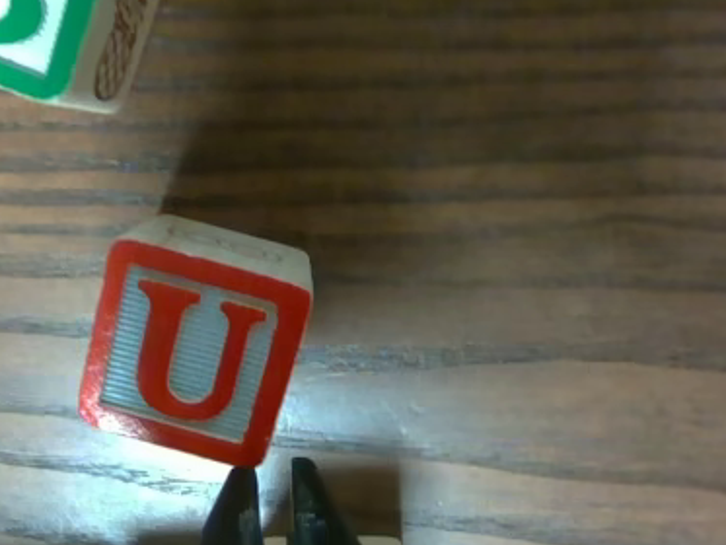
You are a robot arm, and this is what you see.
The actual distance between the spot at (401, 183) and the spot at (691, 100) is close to 2.0 inches.
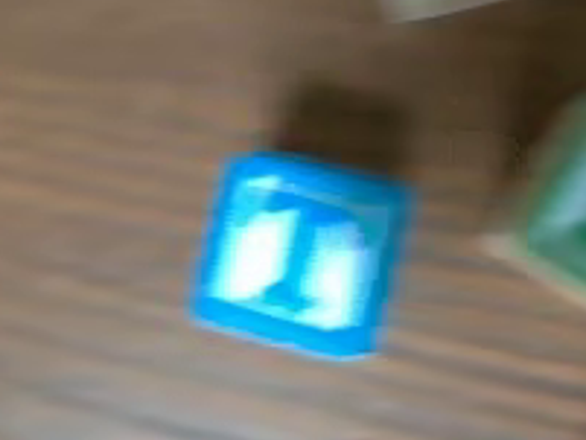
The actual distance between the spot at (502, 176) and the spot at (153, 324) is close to 3.0 inches.
